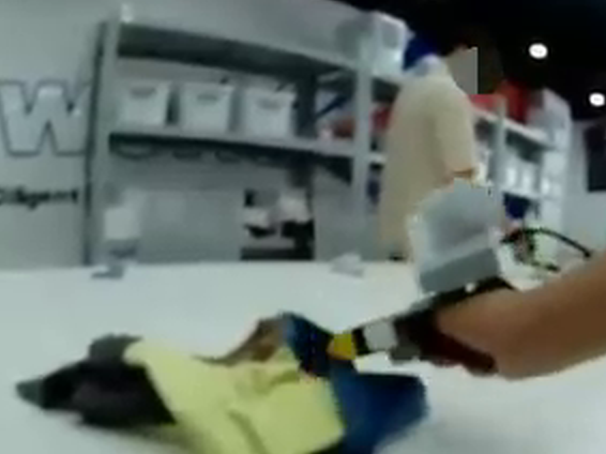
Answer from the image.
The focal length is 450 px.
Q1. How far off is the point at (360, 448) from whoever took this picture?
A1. Roughly 11.2 in.

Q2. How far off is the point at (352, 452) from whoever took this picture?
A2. Roughly 11.2 in.

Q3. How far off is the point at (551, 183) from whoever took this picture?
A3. Roughly 178.0 in.

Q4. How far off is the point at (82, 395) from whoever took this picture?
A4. Roughly 11.6 in.

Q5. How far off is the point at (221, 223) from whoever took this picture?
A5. Roughly 80.4 in.

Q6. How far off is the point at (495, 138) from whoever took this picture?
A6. Roughly 142.3 in.

